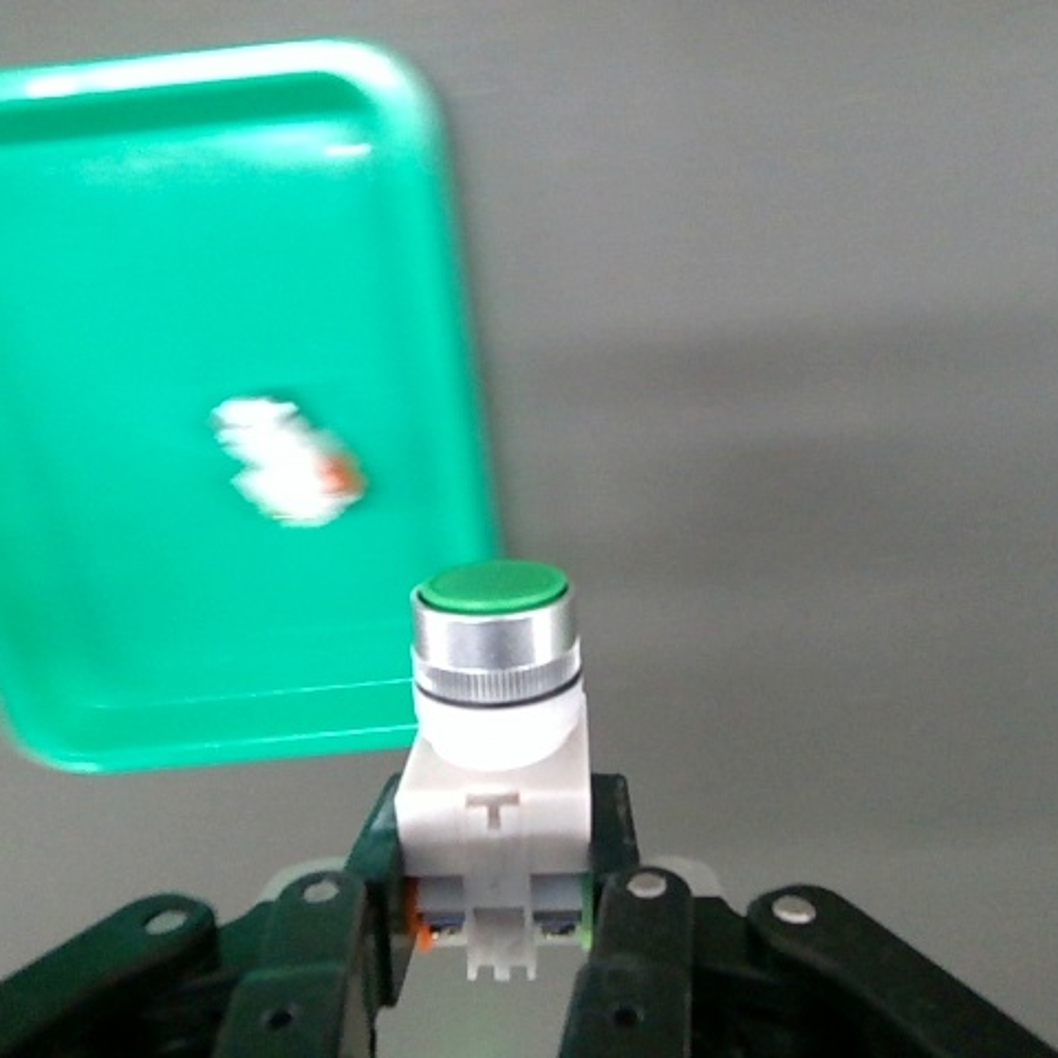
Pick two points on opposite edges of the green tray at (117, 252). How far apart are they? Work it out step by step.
Actual span: about 33.7 cm
Edges: (137, 57), (204, 762)
Apparent span = sqrt((204 - 137)^2 + (762 - 57)^2) = 708 px
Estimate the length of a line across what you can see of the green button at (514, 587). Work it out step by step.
Actual span: about 2.5 cm
Edges: (419, 587), (567, 587)
Apparent span = 567 - 419 = 148 px
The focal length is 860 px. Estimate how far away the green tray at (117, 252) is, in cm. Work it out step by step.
Distance = focal length * actual span / apparent span = 860 * 33.7 / 708 = 40.9 cm
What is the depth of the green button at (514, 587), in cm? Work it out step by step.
Distance = focal length * actual span / apparent span = 860 * 2.5 / 148 = 14.5 cm
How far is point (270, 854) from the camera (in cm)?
51.8
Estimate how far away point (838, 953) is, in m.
0.100
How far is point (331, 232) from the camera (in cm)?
38.0
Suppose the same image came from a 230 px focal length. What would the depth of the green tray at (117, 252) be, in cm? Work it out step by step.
Distance = focal length * actual span / apparent span = 230 * 33.7 / 708 = 10.9 cm
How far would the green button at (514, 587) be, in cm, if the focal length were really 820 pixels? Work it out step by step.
Distance = focal length * actual span / apparent span = 820 * 2.5 / 148 = 13.9 cm
